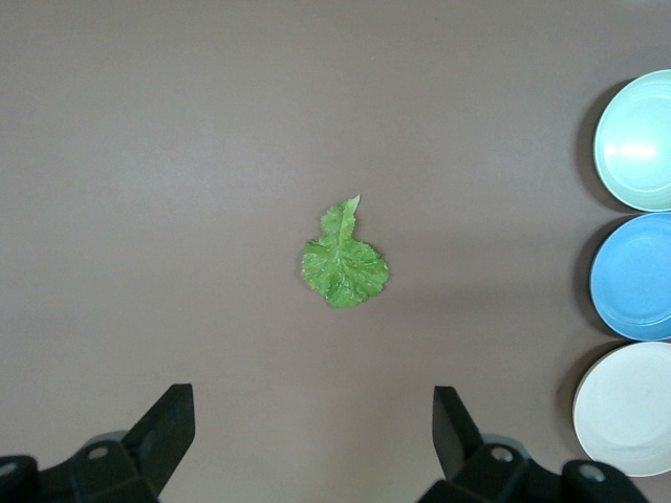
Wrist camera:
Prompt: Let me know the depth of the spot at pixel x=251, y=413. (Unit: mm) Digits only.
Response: 656

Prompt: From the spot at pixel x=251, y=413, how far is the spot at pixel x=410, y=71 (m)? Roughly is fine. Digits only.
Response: 0.58

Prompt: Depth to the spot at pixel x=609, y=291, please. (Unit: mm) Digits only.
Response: 616

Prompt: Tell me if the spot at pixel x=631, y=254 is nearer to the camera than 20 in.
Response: No.

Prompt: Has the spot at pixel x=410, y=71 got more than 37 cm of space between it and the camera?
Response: Yes.

